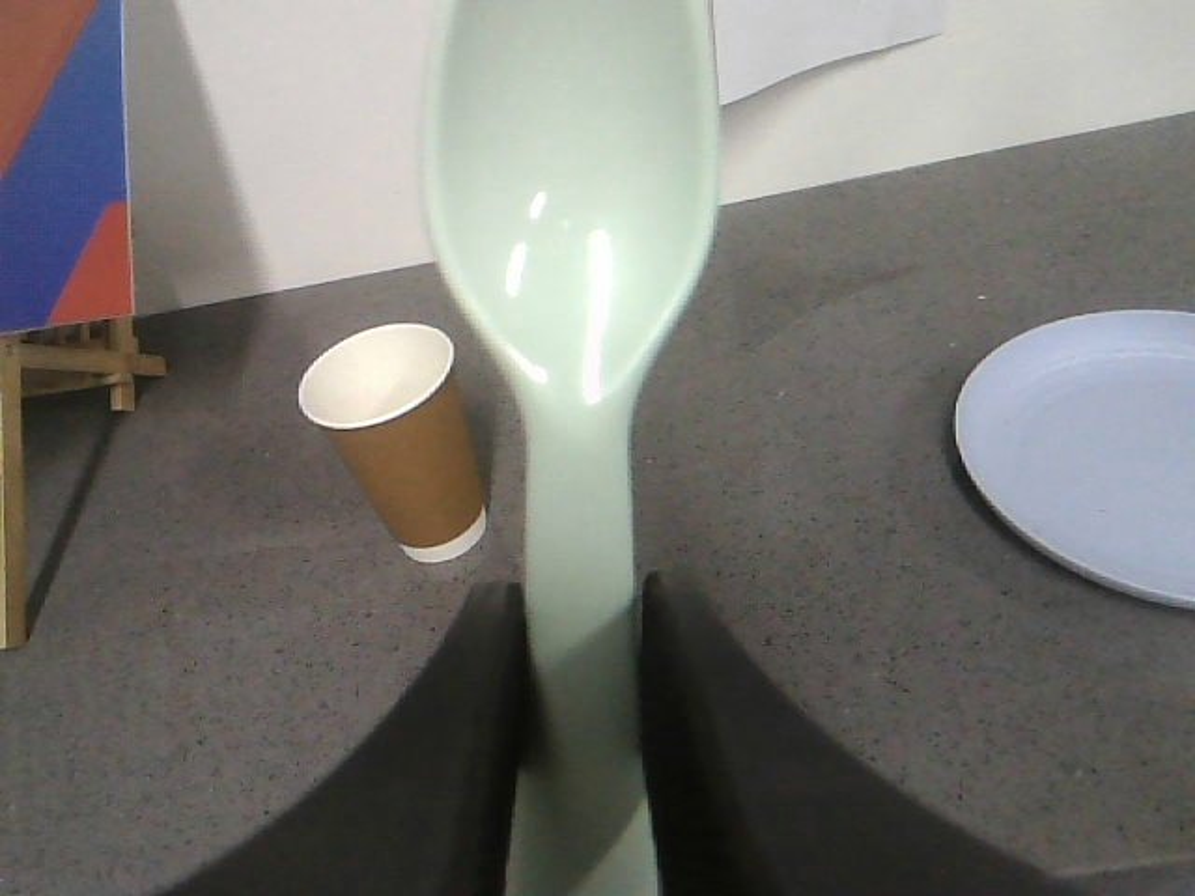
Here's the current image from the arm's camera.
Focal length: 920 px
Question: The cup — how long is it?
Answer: Approx. 14.5 centimeters.

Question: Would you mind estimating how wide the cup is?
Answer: Approx. 7.3 centimeters.

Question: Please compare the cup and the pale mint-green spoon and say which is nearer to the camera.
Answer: The pale mint-green spoon.

